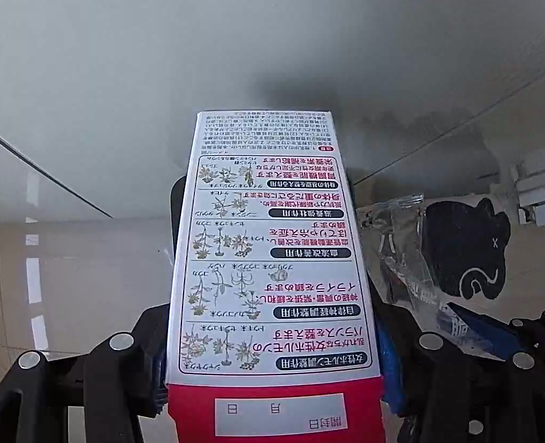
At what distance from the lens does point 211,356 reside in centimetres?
7.7

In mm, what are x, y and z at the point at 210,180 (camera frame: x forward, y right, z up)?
(108, -21, 14)

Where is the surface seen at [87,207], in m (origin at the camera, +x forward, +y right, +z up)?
(0.452, -0.286, 0.017)

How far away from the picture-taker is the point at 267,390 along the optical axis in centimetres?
7.3

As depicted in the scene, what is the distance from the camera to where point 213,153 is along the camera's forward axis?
11.5cm

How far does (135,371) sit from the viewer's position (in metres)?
0.07

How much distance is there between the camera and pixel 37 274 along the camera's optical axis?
57.4cm

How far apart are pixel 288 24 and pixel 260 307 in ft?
0.36

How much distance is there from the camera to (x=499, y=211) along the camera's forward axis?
0.86 metres

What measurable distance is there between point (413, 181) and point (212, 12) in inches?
19.67

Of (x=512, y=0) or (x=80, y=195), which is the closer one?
(x=512, y=0)

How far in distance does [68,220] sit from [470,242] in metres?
1.00

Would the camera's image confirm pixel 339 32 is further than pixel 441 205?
No

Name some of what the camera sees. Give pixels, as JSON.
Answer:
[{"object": "wrapper", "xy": [394, 247]}]

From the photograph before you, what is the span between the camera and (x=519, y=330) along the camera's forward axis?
0.13 m

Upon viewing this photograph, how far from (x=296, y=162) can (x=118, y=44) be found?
0.305ft

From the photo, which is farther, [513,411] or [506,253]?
[506,253]

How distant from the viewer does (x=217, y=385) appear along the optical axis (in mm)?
73
